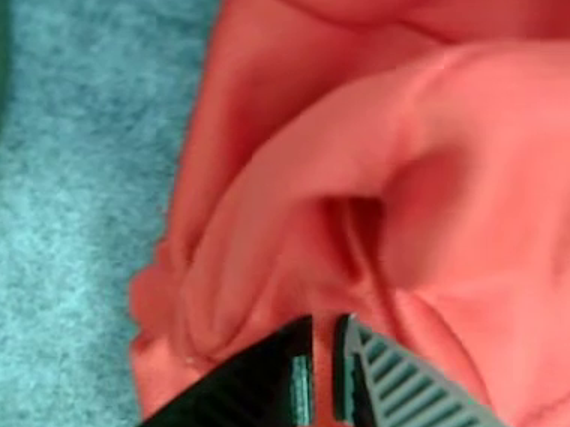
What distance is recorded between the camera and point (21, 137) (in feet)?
0.431

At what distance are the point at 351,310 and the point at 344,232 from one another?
0.049 feet

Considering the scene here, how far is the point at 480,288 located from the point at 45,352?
0.096 metres

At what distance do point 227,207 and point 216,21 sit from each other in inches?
1.26

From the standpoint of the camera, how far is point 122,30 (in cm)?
12.1

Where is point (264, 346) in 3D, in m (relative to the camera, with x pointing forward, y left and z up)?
(0.116, 0.003, -0.023)

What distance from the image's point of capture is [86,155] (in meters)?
0.132

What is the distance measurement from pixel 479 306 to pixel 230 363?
0.155 ft

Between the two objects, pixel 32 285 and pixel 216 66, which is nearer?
pixel 216 66

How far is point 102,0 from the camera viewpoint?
0.389 ft

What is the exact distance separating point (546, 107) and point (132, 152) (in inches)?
2.93

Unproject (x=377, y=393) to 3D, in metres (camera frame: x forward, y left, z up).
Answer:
(0.100, -0.014, -0.027)

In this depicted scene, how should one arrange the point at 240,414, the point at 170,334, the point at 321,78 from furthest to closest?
the point at 170,334 > the point at 321,78 > the point at 240,414

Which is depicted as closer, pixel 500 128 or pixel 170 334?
pixel 500 128

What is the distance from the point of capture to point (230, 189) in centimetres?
12.4

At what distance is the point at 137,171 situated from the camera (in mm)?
132

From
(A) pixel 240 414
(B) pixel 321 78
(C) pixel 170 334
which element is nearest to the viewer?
(A) pixel 240 414

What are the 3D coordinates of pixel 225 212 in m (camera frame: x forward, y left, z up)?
(0.124, 0.011, 0.000)

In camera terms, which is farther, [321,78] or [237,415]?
[321,78]

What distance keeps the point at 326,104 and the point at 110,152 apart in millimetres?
43

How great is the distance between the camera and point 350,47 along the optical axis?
11.7 cm

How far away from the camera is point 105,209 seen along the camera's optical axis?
0.137m

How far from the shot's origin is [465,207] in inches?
4.42
